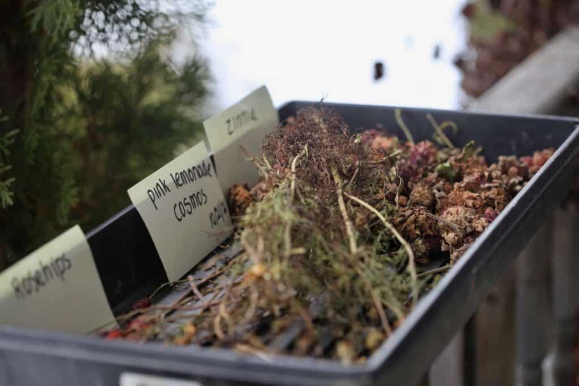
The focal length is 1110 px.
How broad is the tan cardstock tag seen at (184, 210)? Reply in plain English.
From the image, the width of the tan cardstock tag seen at (184, 210) is estimated at 80 mm.
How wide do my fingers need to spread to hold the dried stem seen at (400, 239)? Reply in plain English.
The width across the dried stem seen at (400, 239) works out to 3 mm.
